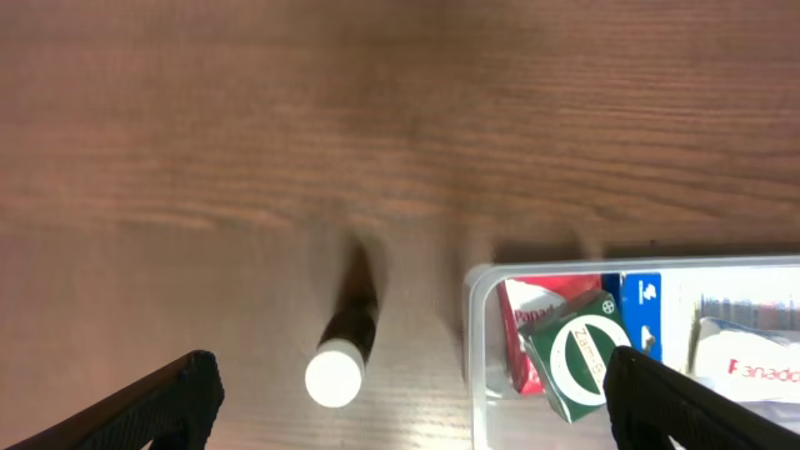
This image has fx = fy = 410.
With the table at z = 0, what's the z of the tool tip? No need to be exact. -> 23cm.
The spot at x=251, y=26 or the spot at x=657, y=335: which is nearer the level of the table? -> The spot at x=251, y=26.
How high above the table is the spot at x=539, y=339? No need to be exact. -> 6cm.
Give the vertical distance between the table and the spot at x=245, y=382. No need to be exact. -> 0cm.
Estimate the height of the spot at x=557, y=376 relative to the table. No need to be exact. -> 7cm.
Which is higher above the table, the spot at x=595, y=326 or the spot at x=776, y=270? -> The spot at x=595, y=326.
